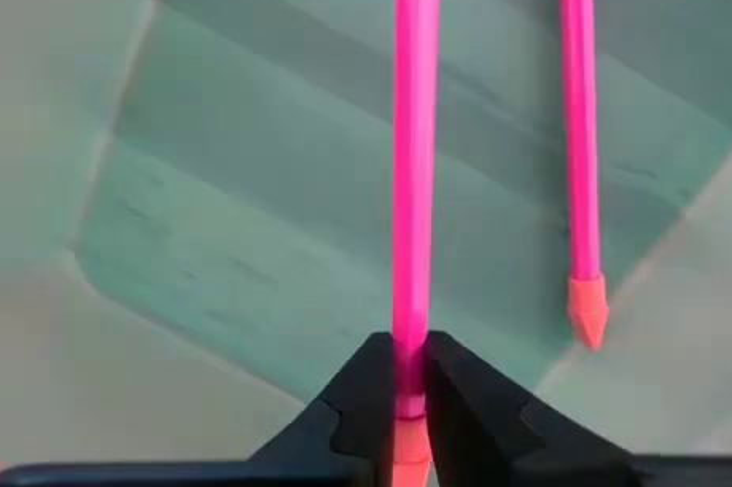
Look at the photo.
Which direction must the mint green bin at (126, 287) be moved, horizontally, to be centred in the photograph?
Right
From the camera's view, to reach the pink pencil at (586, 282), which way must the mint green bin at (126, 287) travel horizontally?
Right
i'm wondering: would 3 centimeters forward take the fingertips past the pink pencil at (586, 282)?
No
